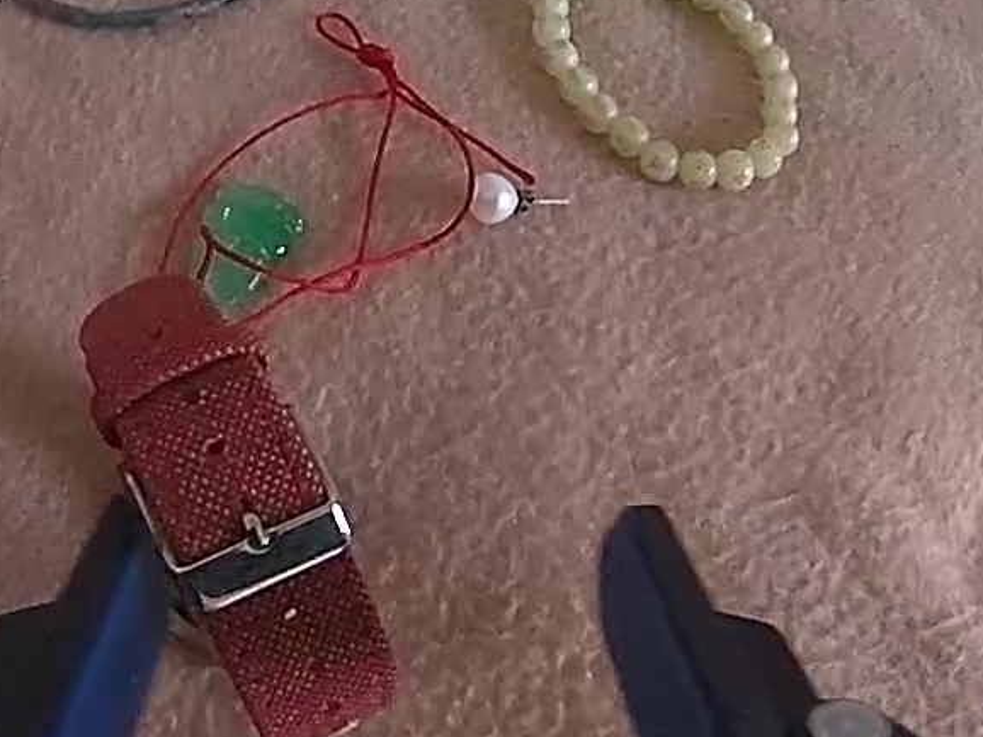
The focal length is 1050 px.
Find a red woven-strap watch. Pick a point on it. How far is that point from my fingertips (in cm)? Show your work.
Where the fingertips would meet: at (385, 533), depth ≈ 12.9 cm
Red woven-strap watch: at (242, 509), depth ≈ 10.9 cm
Ahead = object depth - fingertip depth = 10.9 - 12.9 = -2.0 cm
Right of the fingertips ≈ -1.5 cm
Down from the fingertips ≈ -0.8 cm
Total distance = sqrt(ahead^2 + right^2 + down^2) = sqrt((-2.0)^2 + (-1.5)^2 + (-0.8)^2) = 2.6 cm
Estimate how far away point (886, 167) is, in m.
0.203
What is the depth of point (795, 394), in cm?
17.6
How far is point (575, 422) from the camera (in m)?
0.169
